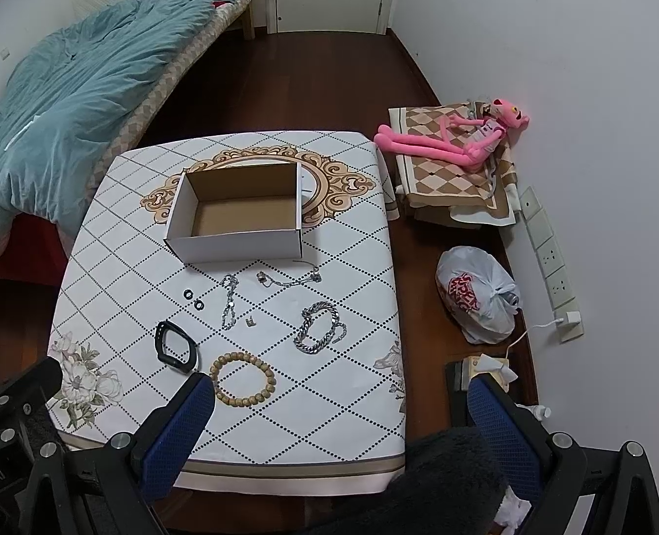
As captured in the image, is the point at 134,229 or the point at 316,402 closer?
the point at 316,402

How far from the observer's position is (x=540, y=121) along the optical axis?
62.3 centimetres

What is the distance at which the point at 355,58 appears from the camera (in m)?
1.654

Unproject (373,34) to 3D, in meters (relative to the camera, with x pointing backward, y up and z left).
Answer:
(-1.945, 1.957, -0.336)

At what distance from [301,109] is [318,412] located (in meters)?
1.376

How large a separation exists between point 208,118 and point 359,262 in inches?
51.22

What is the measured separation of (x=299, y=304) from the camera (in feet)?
1.296

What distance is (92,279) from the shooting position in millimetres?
399

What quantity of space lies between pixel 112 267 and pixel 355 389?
1.401ft

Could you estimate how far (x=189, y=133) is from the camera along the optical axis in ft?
4.041

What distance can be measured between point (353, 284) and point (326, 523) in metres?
0.318

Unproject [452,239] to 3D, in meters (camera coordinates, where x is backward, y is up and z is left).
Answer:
(-0.986, 0.102, -0.423)

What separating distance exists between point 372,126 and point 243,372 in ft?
4.116

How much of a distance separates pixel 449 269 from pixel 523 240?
10.43 inches

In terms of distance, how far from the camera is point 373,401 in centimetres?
34.0

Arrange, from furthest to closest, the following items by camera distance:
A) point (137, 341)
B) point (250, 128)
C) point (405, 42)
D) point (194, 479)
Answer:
1. point (405, 42)
2. point (250, 128)
3. point (137, 341)
4. point (194, 479)

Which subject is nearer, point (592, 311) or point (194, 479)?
point (194, 479)

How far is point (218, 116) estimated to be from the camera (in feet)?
4.238

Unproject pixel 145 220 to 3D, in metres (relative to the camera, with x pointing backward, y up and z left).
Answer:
(-0.454, 0.087, 0.321)

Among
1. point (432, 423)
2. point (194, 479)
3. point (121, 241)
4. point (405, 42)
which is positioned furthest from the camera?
point (405, 42)

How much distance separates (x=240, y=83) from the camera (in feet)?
4.777

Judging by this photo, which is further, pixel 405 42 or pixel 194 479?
pixel 405 42

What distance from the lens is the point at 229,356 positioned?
353 millimetres
